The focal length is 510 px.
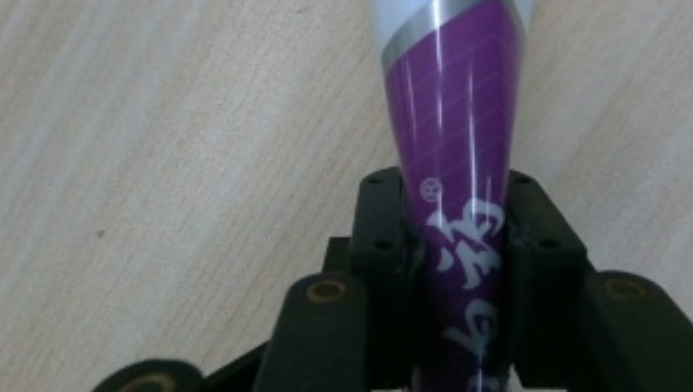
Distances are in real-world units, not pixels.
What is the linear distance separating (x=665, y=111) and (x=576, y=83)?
0.021 m

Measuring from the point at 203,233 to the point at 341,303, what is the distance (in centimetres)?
6.0

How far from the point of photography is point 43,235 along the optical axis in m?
0.122

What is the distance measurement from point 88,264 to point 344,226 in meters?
0.058

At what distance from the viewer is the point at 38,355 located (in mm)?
128

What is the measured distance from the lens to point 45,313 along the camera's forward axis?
12.5 cm

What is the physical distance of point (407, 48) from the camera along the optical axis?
0.259 feet

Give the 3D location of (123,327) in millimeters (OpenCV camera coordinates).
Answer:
(-50, 30, 124)

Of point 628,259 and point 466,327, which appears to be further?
point 628,259

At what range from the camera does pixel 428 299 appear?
79 millimetres

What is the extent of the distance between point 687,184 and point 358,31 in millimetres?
79

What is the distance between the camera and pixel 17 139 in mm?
118

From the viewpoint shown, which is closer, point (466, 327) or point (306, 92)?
point (466, 327)

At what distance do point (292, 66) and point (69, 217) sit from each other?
0.060 m

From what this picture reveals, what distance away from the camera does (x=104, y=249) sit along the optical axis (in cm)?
12.1

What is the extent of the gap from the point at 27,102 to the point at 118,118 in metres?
0.020

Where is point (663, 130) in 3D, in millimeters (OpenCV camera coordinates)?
(68, -14, 102)

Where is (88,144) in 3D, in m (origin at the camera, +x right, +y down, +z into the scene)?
(-0.055, -0.011, 0.117)

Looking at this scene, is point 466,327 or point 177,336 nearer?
point 466,327

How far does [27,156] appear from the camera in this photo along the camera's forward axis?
11.8cm

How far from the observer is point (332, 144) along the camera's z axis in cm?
11.1
